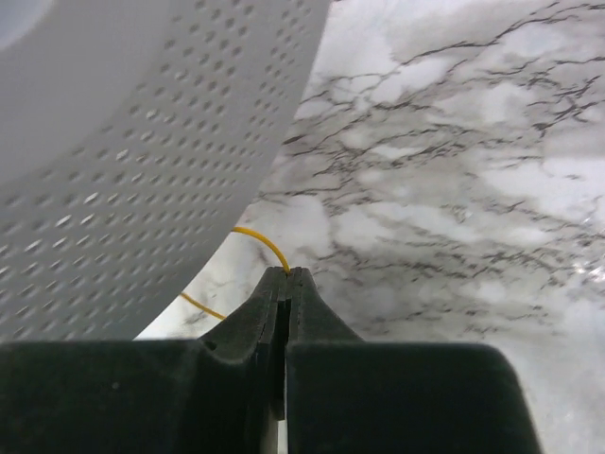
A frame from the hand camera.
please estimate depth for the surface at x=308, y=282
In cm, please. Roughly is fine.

12 cm

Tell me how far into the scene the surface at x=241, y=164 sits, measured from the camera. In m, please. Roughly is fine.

0.11 m

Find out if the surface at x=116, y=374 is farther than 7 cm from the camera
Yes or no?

no

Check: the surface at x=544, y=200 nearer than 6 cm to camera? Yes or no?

no

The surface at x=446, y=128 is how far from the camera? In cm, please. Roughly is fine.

15 cm

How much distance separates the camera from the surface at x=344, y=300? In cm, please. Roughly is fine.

16 cm

